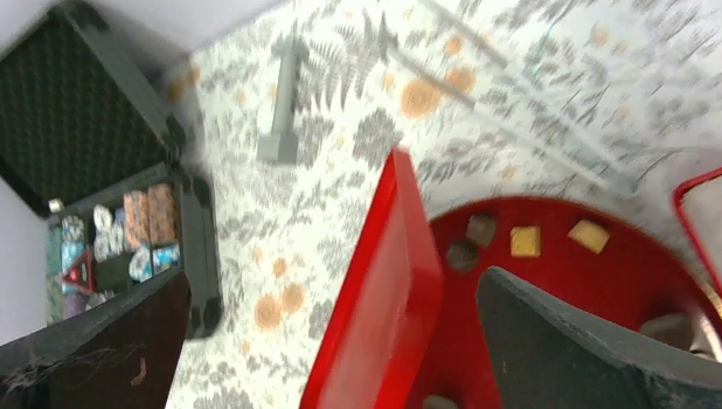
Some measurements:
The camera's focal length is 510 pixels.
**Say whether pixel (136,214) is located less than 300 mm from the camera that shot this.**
no

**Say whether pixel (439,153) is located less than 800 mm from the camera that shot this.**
yes

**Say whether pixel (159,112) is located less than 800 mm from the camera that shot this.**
yes

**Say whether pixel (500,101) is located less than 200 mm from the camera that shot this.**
no

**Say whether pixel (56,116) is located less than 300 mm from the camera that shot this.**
no

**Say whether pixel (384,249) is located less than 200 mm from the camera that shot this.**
no

